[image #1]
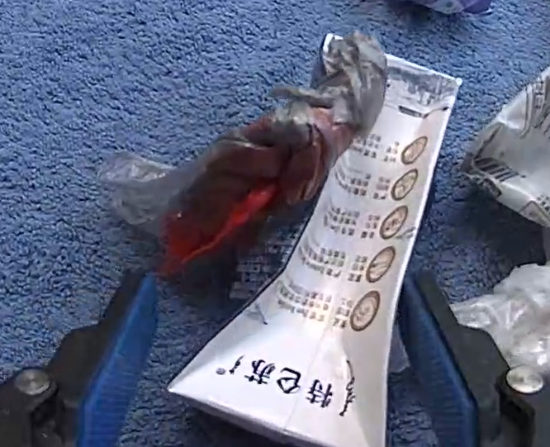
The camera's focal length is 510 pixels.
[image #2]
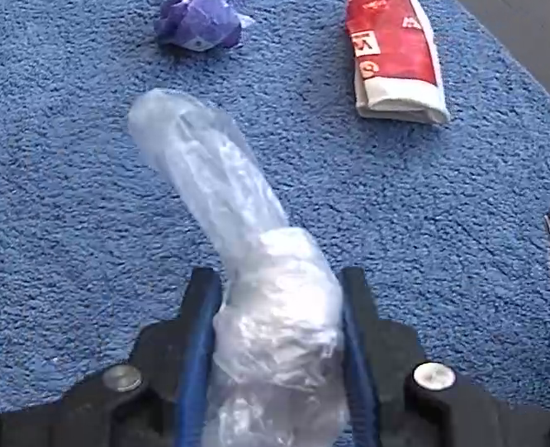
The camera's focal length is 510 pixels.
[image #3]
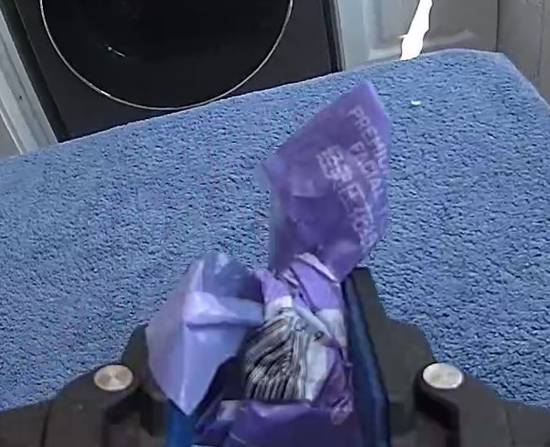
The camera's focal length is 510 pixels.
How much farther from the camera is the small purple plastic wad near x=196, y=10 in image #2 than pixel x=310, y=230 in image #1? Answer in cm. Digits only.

13.7

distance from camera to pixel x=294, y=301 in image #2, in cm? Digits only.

10.5

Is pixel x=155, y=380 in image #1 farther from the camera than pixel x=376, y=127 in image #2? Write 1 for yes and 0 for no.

0

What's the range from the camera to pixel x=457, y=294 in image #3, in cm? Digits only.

27.8

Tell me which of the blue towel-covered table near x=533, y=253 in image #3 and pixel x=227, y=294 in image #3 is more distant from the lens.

blue towel-covered table near x=533, y=253 in image #3

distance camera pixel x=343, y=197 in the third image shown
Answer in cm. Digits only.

12.1

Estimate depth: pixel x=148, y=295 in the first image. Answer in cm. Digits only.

11.2

